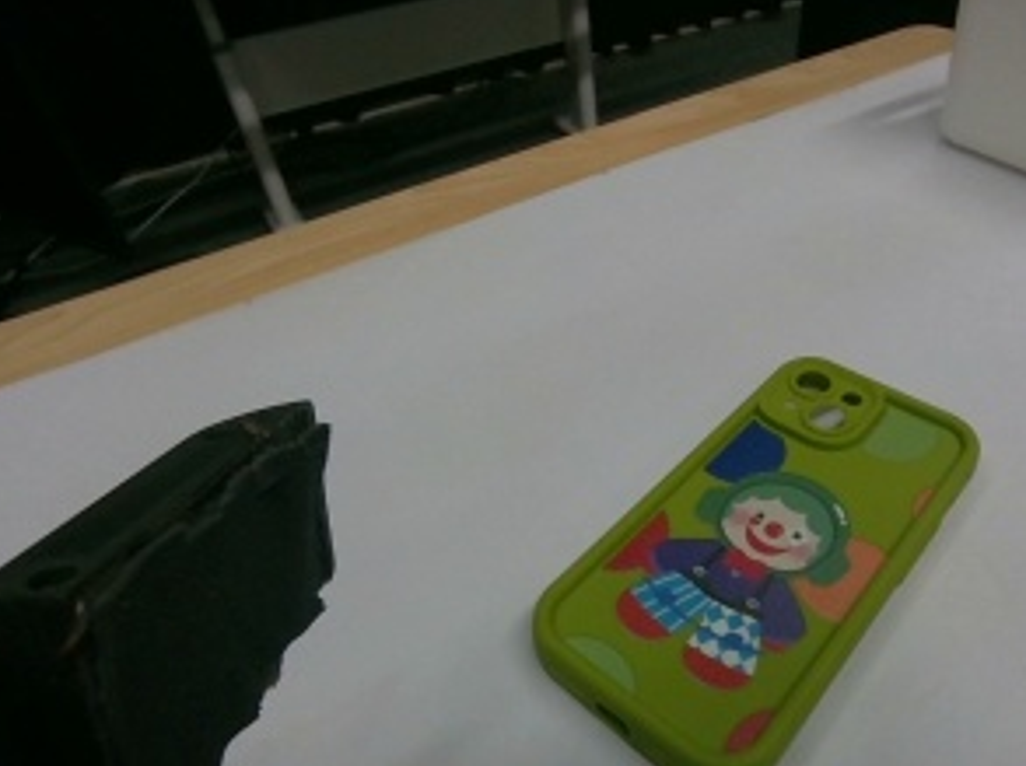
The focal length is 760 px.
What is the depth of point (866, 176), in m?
0.411
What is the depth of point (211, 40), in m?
1.360
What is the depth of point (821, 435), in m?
0.254
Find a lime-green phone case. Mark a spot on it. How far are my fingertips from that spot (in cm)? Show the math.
Where the fingertips would meet: at (695, 457), depth ≈ 11.4 cm
Lime-green phone case: at (705, 617), depth ≈ 20.8 cm
Ahead = object depth - fingertip depth = 20.8 - 11.4 = 9.4 cm
Right of the fingertips ≈ 1.1 cm
Down from the fingertips ≈ 5.0 cm
Distance = √(ahead² + right² + down²) = √(9.4² + 1.1² + 5.0²) = 10.7 cm
